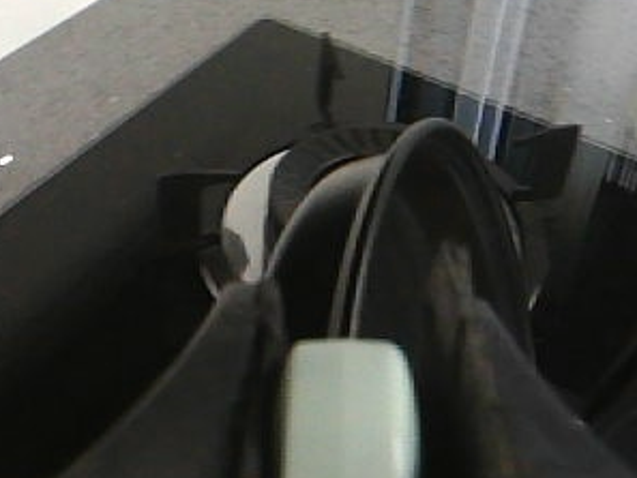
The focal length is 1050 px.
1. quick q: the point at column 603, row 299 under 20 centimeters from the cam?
No
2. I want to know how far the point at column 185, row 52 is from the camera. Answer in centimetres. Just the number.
68.8
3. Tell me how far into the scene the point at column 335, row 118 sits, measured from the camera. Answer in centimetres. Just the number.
64.8
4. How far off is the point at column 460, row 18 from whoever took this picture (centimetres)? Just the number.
75.2
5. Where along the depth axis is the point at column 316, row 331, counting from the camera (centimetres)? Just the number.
14.5
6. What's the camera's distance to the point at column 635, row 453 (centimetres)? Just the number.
34.6
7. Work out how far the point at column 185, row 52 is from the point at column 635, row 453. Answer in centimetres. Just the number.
43.5
